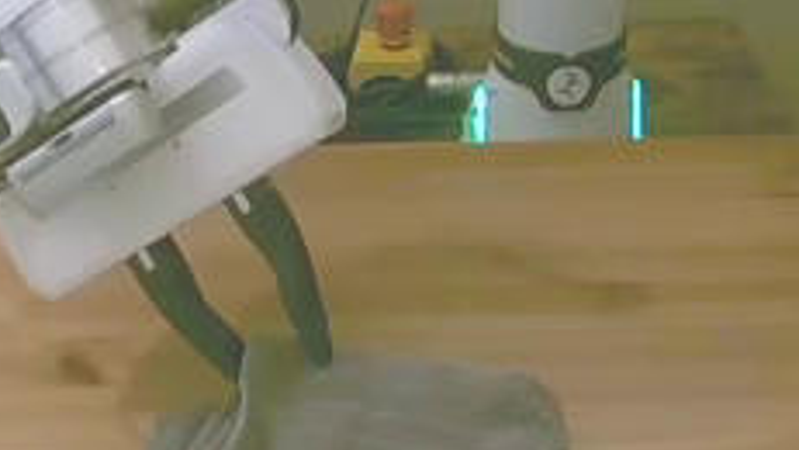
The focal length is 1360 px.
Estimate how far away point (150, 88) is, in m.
0.671
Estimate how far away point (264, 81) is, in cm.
65.2
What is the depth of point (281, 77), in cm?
64.9
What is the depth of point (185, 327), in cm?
71.4
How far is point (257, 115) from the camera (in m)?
0.658
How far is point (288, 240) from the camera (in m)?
0.689
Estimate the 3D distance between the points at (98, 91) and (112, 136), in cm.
3.0
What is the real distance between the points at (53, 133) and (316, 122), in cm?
14.0
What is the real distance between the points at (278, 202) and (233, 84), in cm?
6.7
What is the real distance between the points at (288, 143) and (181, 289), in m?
0.108
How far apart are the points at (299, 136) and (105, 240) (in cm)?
12.4
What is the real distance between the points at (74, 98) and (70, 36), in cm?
3.0
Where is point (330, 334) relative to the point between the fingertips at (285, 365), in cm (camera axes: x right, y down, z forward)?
2.4, -1.7, -1.3
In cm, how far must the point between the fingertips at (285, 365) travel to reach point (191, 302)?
5.9
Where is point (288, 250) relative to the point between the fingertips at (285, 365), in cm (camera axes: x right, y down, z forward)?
0.3, -6.0, -3.0
